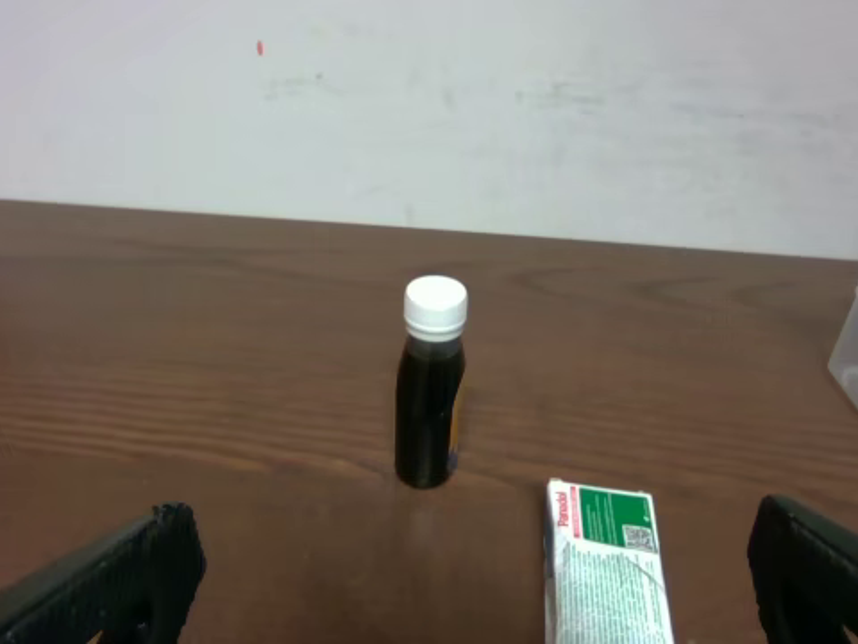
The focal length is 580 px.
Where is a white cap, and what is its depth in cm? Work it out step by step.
Location: (435, 294)
Opposite edges: (435, 276), (435, 340)
Size in pixels = 340 - 276 = 64 px
Actual size: about 3.1 cm
Depth = focal length * actual size / size in pixels = 580 * 3.1 / 64 = 28.1 cm
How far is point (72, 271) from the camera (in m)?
0.51
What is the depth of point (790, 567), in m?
0.08
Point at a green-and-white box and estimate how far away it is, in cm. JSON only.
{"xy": [606, 600], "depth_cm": 23.3}
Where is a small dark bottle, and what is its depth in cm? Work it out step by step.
Location: (431, 367)
Opposite edges: (397, 379), (459, 384)
Size in pixels = sqrt((459 - 397)^2 + (384 - 379)^2) = 62 px
Actual size: about 3.1 cm
Depth = focal length * actual size / size in pixels = 580 * 3.1 / 62 = 29.0 cm
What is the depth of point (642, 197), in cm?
59.7
